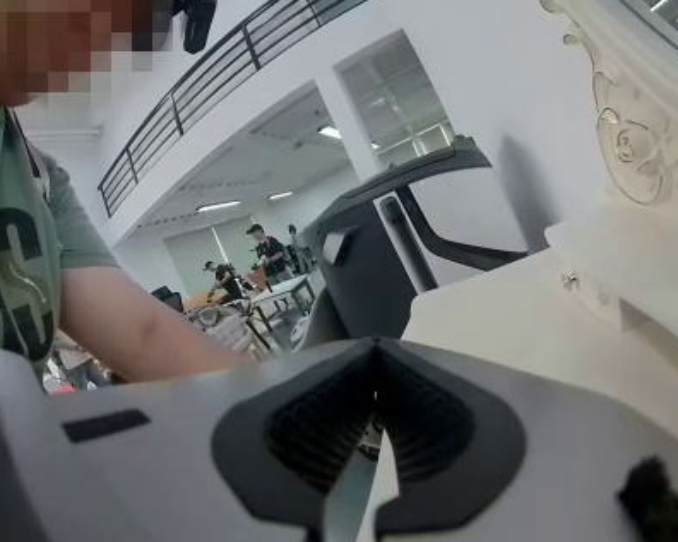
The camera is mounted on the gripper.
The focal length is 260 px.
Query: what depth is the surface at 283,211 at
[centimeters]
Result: 553.0 cm.
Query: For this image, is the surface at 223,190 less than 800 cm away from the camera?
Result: Yes.
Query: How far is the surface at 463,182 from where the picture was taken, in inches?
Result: 24.7 in.
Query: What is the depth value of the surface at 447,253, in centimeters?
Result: 68.6 cm.
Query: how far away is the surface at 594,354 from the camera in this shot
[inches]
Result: 8.6 in.
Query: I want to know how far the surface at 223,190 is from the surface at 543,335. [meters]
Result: 5.479 m.
